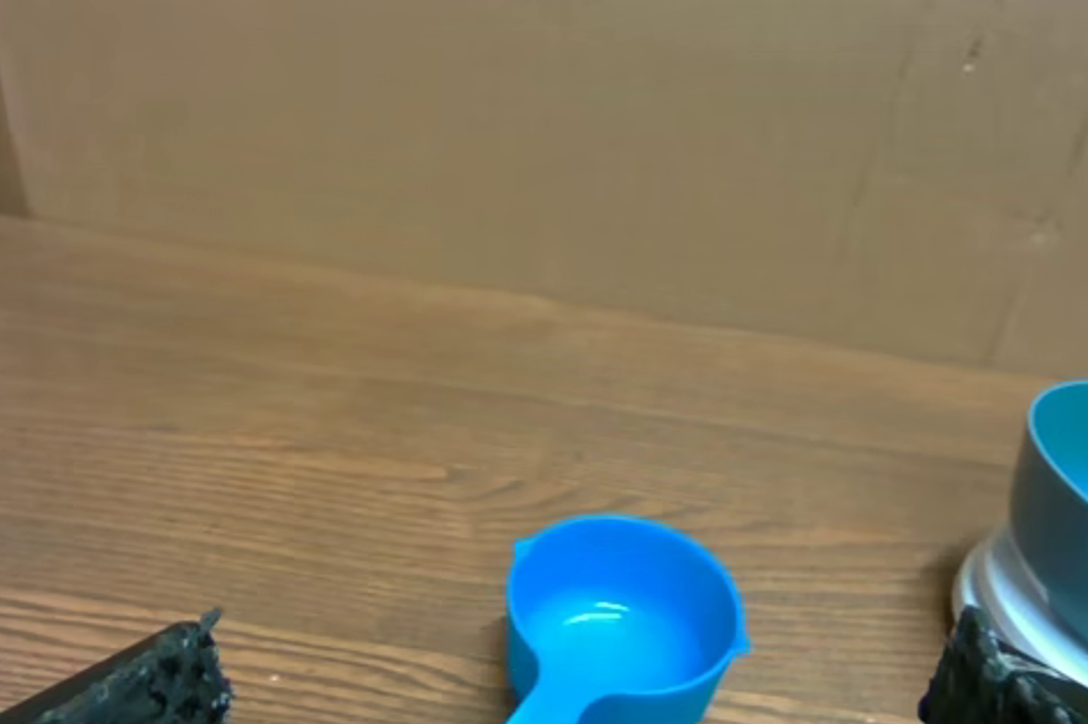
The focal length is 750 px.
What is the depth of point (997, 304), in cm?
60.0
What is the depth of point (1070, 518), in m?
0.277
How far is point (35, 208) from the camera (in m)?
0.608
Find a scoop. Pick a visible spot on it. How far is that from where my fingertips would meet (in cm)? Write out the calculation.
Where the fingertips would meet: at (584, 666), depth ≈ 9.5 cm
Scoop: at (624, 630), depth ≈ 31.0 cm
Ahead = object depth − fingertip depth = 31.0 − 9.5 = 21.5 cm
Right of the fingertips ≈ 1.4 cm
Down from the fingertips ≈ 6.1 cm
Total distance = √(ahead² + right² + down²) = √(21.5² + 1.4² + 6.1²) = 22.4 cm
